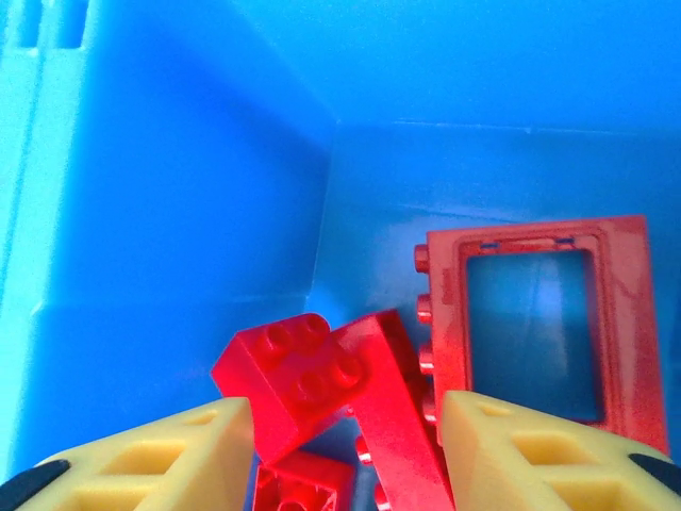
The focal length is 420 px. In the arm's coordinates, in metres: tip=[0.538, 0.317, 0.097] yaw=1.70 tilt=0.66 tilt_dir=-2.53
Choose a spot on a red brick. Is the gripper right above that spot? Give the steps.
Red brick: pixel (287, 373)
Spot straight below the gripper: (387, 385)
Offset right in the image: about -0.021 m
Offset up in the image: about 0.007 m
Image right, in the arm's axes = (cos(yaw), sin(yaw)) = (cos(1.70), sin(1.70)) = (-0.129, 0.992)
Image up, in the arm's axes = (-sin(yaw), cos(yaw)) = (-0.992, -0.129)
Move = offset right * image right + offset up * image up = -0.021 * (-0.129, 0.992) + 0.007 * (-0.992, -0.129) = (-0.004, -0.022) m
New position = tip + move = (0.538, 0.317) + (-0.004, -0.022) = (0.534, 0.295) m
Distance to move = sqrt((-0.004)^2 + (-0.022)^2) = 0.022 m
Lined up (within 0.02 m)? 0.022 >= 0.02, so no
